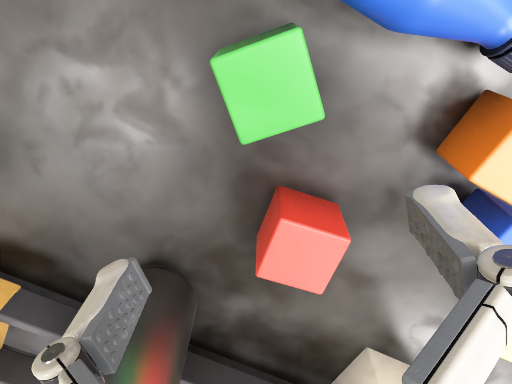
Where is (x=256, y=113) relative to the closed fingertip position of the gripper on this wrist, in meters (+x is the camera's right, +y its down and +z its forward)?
(-0.004, -0.055, 0.052)

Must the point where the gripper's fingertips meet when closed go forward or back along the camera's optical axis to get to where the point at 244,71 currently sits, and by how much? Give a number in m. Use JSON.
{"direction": "forward", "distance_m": 0.043}

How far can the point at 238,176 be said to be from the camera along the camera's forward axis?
244 millimetres

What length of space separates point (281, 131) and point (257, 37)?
49 millimetres

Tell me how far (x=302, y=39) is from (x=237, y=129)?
5.1cm

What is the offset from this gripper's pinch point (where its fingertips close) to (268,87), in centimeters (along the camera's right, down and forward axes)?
(0.2, -6.6, 4.6)

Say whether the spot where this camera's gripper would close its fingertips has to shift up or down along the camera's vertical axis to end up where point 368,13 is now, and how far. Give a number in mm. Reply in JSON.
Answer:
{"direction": "up", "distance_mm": 98}

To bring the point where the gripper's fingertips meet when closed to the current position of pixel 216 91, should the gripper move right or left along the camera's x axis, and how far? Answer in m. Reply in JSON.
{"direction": "left", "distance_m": 0.027}

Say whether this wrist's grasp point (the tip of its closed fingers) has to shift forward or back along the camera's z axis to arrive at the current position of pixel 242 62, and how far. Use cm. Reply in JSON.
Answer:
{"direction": "forward", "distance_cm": 4.1}

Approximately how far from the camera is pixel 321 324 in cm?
30.1

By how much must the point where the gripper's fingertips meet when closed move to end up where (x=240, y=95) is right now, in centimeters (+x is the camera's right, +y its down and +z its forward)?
(-1.2, -6.3, 4.8)

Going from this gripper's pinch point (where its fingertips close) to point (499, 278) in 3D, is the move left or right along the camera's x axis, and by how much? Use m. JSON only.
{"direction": "right", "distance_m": 0.046}

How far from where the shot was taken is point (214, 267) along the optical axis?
0.910 feet

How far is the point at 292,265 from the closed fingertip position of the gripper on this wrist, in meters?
0.097

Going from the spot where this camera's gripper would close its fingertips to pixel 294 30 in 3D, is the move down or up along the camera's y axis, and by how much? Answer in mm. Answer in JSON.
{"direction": "up", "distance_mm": 88}

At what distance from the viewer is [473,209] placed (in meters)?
0.236

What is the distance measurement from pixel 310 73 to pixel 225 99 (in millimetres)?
41

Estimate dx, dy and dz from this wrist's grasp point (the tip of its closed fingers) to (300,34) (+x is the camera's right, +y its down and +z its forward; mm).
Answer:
(15, -86, 36)

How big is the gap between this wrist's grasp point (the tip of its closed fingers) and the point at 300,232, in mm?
84

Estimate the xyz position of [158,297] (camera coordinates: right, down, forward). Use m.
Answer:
(-0.063, 0.068, 0.240)
